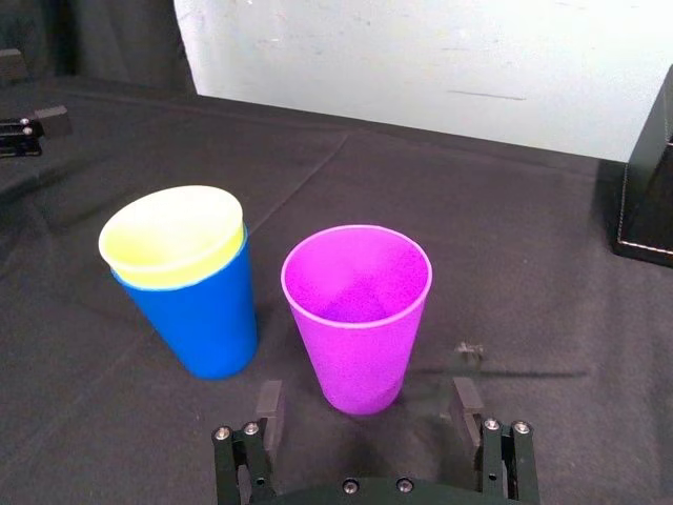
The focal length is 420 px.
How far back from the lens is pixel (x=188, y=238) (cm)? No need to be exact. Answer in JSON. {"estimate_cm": 22}
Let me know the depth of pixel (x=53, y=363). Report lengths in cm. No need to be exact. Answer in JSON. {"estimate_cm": 25}
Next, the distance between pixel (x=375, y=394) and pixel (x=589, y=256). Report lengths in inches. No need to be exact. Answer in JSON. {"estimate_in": 8}
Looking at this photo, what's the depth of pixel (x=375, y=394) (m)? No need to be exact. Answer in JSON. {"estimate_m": 0.20}
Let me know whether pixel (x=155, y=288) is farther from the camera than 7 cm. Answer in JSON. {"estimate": true}
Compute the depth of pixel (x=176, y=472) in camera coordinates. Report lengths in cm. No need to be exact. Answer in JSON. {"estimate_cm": 20}
